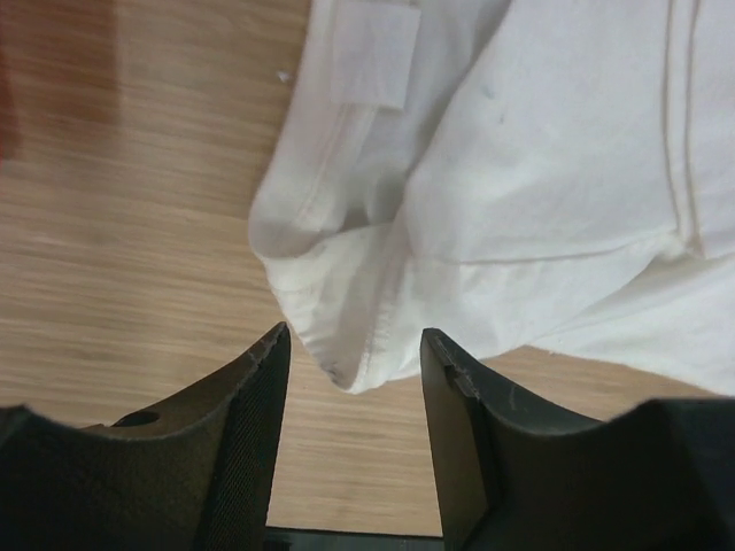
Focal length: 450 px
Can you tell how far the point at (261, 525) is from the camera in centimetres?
10.2
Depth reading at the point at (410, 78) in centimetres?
15.3
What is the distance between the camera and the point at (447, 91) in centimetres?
15.6
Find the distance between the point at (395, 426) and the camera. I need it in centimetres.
26.1
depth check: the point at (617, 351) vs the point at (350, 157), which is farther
point at (617, 351)
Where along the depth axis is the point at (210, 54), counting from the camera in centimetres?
14.6
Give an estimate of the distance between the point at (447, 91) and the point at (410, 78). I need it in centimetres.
1.4
